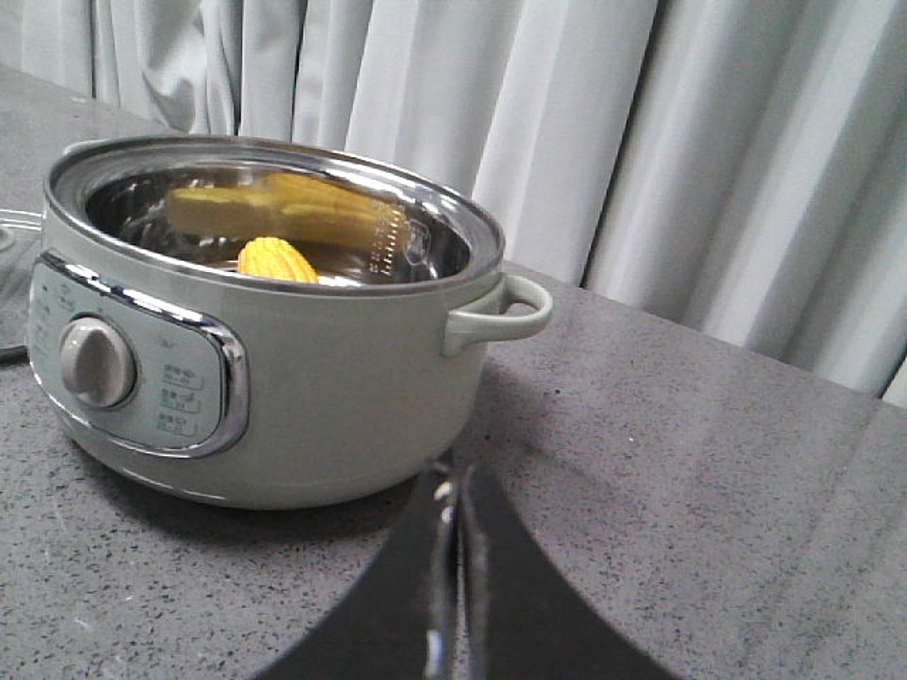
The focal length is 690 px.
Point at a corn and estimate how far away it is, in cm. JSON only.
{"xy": [265, 255], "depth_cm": 41.7}
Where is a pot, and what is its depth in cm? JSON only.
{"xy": [216, 383], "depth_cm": 28.9}
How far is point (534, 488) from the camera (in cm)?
41.5
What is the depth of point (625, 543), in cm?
38.9
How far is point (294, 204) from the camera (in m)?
0.49
